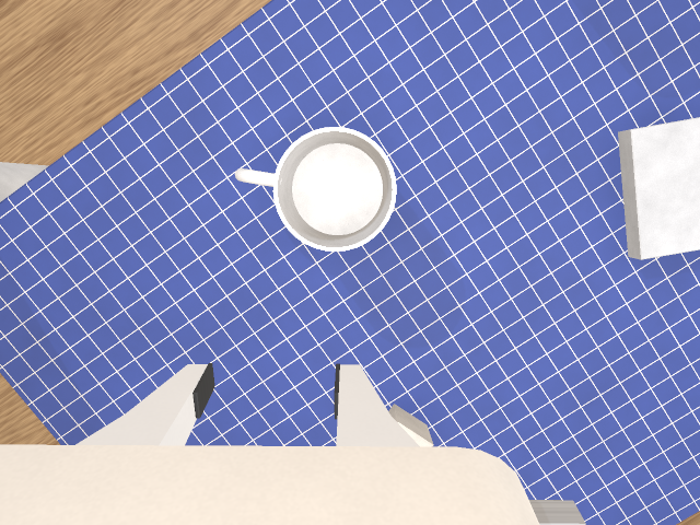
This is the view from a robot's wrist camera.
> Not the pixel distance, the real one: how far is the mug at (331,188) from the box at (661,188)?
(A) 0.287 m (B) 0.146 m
(A)
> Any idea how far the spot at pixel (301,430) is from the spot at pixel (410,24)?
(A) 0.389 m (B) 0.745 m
(A)
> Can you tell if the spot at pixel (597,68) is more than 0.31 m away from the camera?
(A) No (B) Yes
(B)
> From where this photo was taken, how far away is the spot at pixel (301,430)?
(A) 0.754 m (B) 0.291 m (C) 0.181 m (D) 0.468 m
(D)
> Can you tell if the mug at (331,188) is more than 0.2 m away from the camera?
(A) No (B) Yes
(B)
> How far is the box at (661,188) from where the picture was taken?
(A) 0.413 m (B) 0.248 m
(A)
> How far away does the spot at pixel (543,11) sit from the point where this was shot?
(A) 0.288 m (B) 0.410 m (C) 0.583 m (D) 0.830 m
(B)
